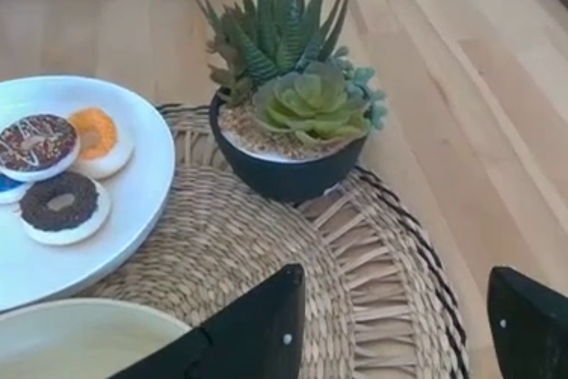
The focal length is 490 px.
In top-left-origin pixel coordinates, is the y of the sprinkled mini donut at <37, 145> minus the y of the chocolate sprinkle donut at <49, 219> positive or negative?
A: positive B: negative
B
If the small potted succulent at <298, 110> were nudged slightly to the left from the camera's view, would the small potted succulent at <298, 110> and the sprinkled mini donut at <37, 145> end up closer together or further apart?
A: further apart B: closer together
B
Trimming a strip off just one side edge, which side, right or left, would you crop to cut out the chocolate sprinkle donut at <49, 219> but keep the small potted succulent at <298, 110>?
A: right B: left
B
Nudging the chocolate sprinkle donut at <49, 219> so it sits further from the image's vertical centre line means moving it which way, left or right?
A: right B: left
B
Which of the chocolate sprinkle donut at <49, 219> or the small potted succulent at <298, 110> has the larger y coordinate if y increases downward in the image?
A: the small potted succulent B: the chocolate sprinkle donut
B
